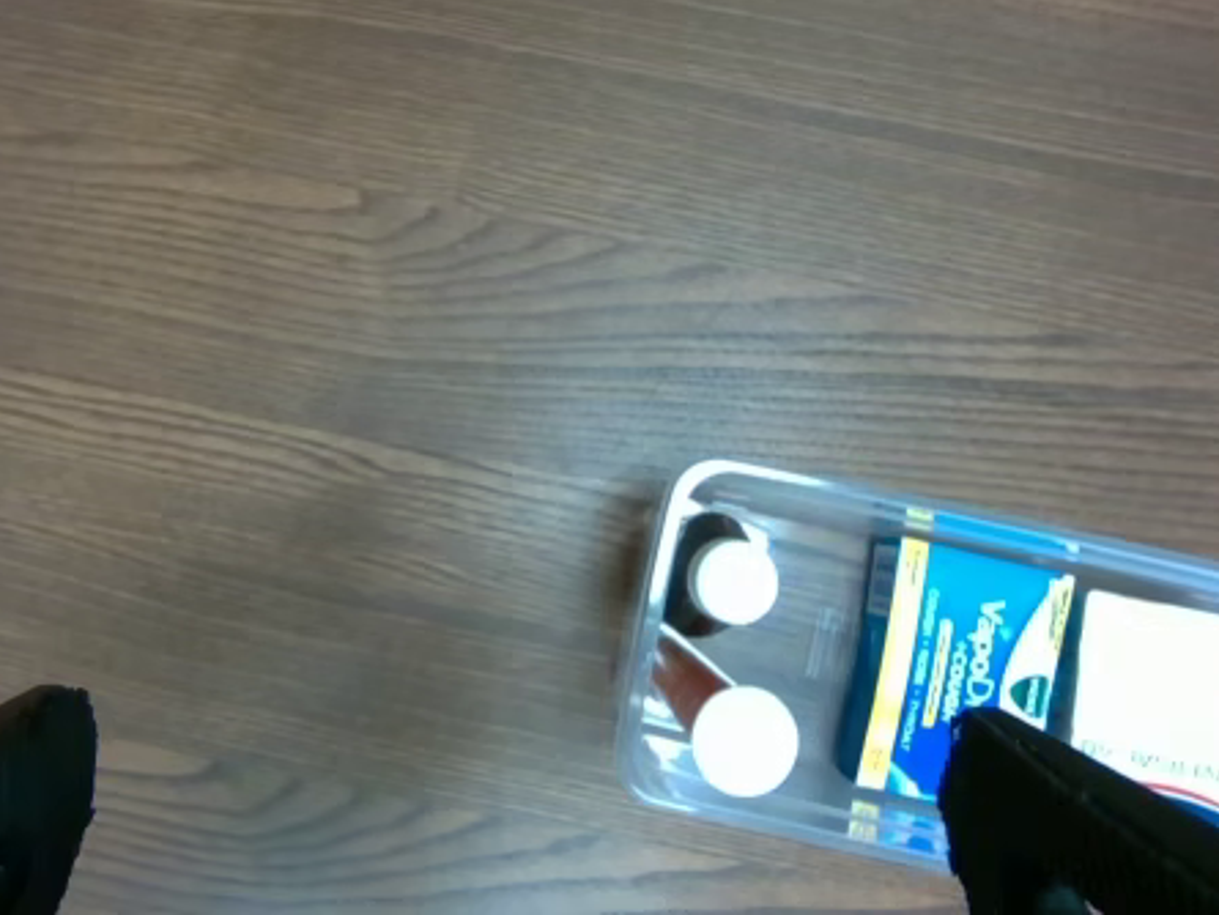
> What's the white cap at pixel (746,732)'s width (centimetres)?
~3.4 centimetres
